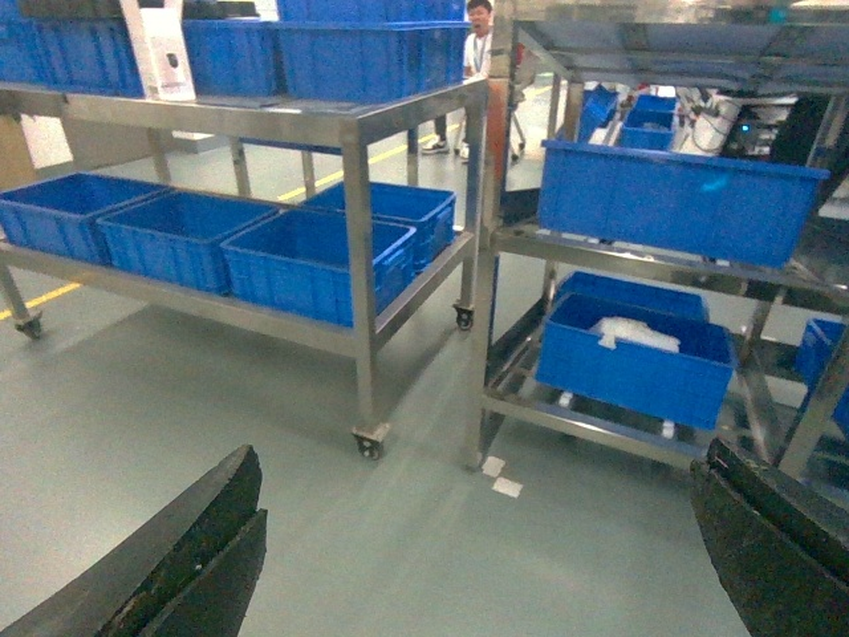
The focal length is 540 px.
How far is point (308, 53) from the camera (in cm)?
130.4
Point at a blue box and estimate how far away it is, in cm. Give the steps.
Location: (694, 205)
Opposite edges: (675, 250), (686, 155)
Size in the image = √((686 − 675)² + (250 − 155)²) = 96 px
True size ≈ 17.4 cm
Depth = focal length × true size ÷ size in the image = 540 × 17.4 ÷ 96 = 97.9 cm
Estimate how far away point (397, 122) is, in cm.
115.8
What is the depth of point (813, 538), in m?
0.073
